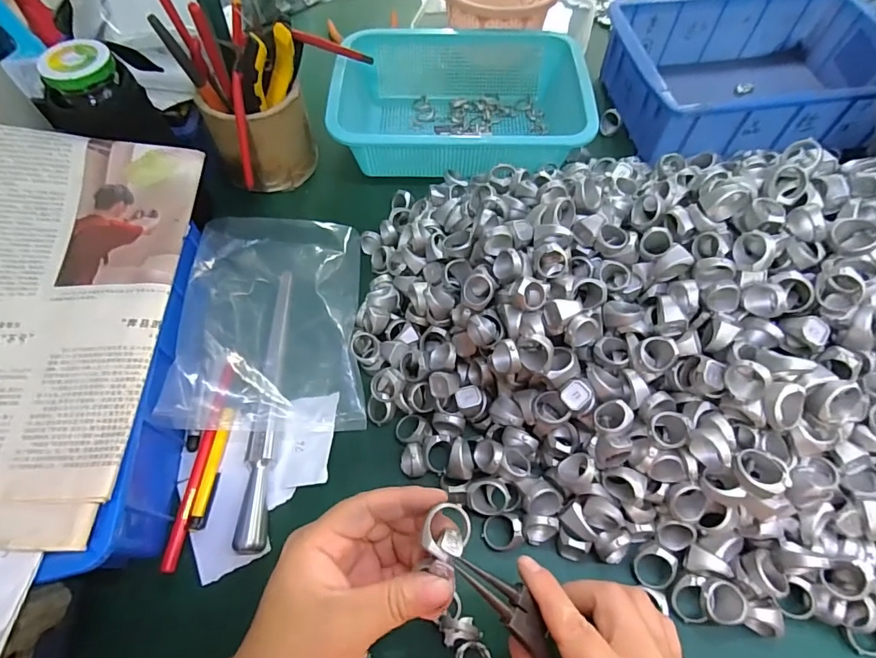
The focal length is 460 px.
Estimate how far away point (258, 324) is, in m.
0.364
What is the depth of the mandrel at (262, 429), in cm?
37.0
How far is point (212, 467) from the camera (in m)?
0.345
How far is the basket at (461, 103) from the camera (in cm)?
51.8
